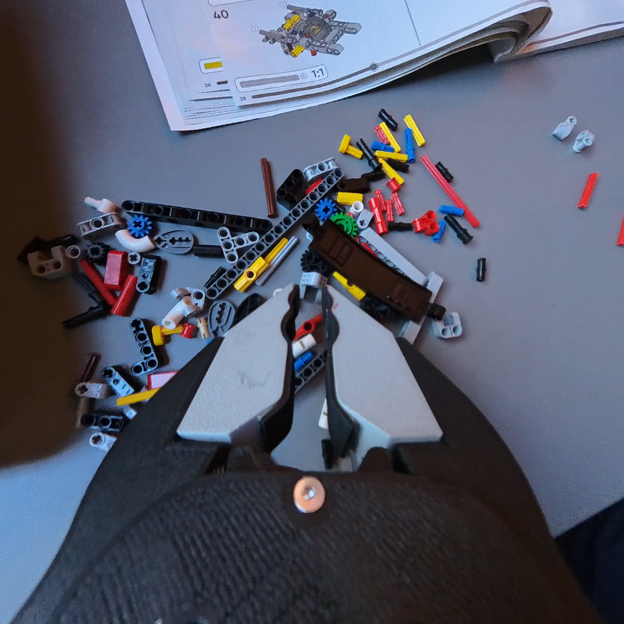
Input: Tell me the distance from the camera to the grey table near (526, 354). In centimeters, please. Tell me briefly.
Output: 18.6 cm from the camera.
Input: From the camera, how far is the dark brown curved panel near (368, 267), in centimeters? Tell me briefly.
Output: Looks like 16.8 cm.
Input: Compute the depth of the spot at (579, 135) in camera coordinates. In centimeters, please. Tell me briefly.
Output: Close to 20.4 cm.
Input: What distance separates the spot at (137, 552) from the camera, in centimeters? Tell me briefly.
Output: The camera is 4.3 cm from the spot at (137, 552).
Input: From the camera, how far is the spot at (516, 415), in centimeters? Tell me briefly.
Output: Somewhere near 18.1 cm.
